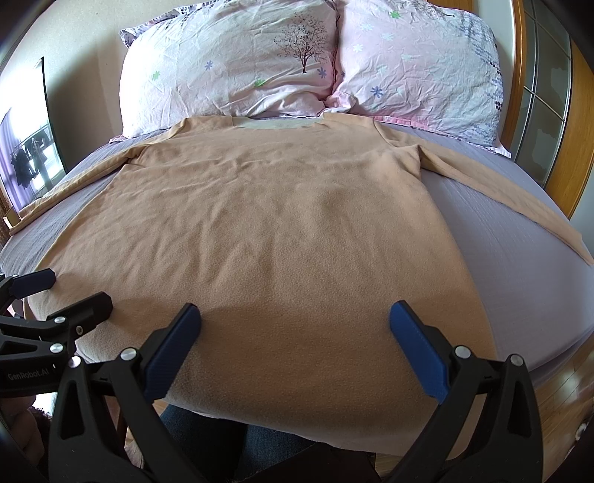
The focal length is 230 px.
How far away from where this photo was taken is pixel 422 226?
0.537ft

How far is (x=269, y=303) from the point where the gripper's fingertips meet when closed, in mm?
17

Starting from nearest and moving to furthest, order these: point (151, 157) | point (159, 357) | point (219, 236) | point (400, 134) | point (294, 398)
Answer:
point (159, 357), point (294, 398), point (219, 236), point (151, 157), point (400, 134)

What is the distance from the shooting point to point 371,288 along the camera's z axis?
12.8 cm

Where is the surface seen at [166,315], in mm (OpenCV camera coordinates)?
(-75, 42, 114)

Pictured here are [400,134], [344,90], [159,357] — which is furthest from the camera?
[344,90]

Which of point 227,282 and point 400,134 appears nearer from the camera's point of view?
point 227,282

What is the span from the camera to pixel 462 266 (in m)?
0.130

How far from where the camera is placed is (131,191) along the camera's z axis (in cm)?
21.9

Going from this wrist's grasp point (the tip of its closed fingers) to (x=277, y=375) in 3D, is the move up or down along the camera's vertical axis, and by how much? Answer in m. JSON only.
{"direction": "down", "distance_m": 0.025}

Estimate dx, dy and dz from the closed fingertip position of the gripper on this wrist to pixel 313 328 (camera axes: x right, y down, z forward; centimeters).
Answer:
(0.9, 0.8, -1.8)

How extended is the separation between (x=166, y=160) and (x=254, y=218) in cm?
20.6

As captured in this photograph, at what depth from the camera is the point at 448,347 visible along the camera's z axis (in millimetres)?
66

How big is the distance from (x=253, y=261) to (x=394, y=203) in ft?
0.430

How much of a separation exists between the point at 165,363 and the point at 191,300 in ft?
0.186

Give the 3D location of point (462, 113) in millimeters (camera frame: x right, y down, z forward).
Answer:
(372, -288, 342)

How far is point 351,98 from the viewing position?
1.295ft

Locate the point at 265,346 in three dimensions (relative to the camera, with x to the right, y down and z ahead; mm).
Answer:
(-15, 51, 104)

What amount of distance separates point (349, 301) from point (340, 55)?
1.652 ft

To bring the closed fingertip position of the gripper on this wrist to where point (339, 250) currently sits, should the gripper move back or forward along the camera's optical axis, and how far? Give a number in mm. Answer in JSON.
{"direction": "forward", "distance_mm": 21}

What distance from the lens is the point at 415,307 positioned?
0.116m

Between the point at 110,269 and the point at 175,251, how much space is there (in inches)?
2.45

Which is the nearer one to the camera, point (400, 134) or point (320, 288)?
point (320, 288)

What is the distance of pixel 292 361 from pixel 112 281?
0.459ft

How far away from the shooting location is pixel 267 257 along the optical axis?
0.147 metres

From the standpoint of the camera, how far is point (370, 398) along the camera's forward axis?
0.273 ft

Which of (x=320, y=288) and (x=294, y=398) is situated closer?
(x=294, y=398)
